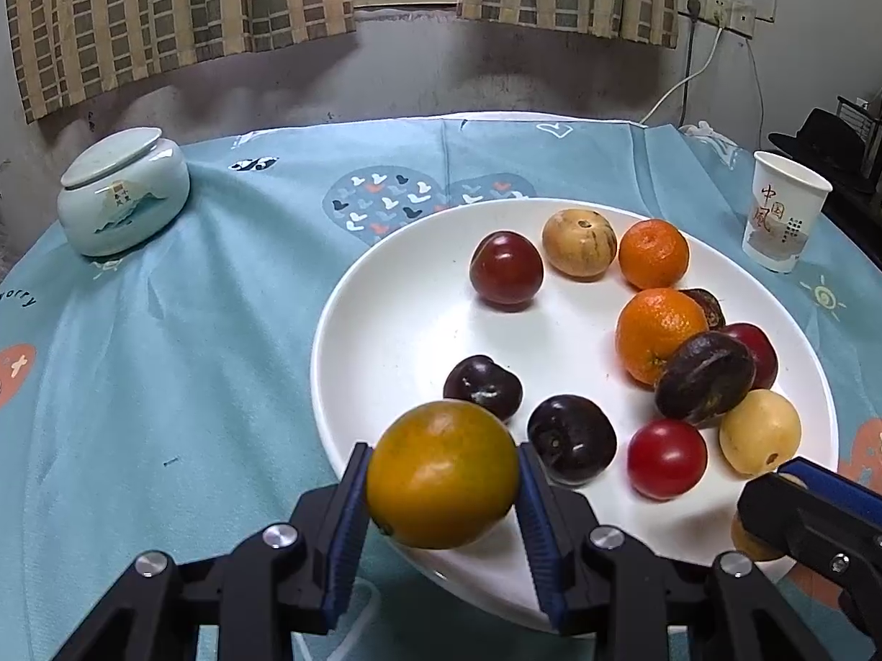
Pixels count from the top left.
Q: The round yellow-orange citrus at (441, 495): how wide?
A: 4 cm
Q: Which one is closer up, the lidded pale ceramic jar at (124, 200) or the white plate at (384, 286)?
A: The white plate
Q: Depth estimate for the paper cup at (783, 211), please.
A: 25 cm
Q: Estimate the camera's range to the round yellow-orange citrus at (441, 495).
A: 9 cm
